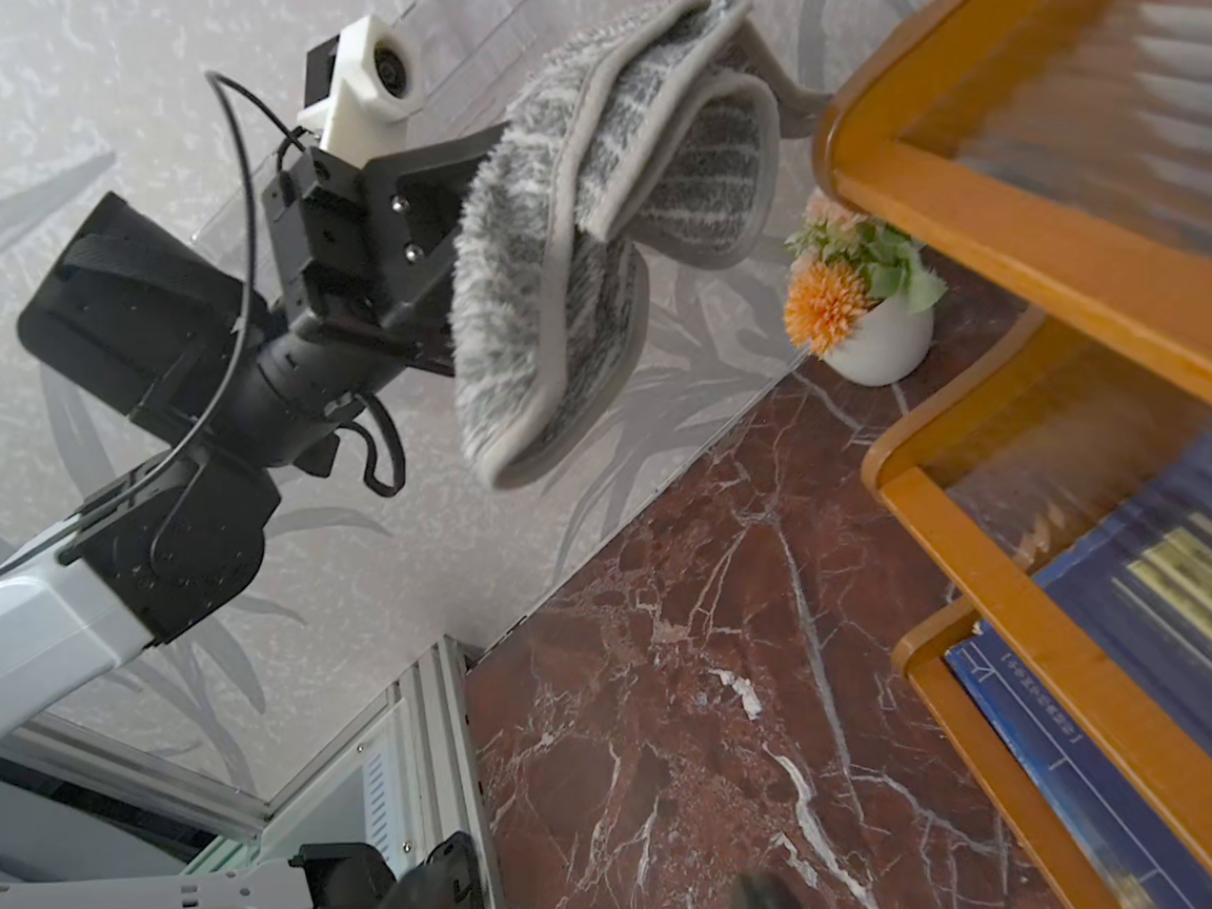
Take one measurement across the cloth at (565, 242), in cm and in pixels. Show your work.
Real size: about 14.6 cm
Opposite edges: (454, 364), (758, 34)
Apparent size = sqrt((758 - 454)^2 + (364 - 34)^2) = 449 px
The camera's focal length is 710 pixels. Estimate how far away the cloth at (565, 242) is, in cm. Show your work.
Depth = focal length * real size / apparent size = 710 * 14.6 / 449 = 23.1 cm
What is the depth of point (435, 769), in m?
0.657
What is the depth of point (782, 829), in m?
0.432
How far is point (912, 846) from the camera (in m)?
0.384
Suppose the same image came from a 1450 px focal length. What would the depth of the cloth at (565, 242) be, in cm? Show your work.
Depth = focal length * real size / apparent size = 1450 * 14.6 / 449 = 47.1 cm
